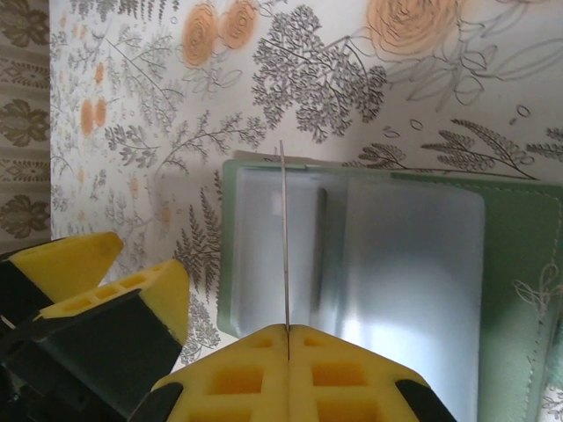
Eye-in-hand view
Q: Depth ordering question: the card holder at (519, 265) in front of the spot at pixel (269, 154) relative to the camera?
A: yep
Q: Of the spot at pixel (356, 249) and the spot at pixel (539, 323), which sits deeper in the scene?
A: the spot at pixel (356, 249)
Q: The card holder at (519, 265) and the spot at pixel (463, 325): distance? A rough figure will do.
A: 1 inch
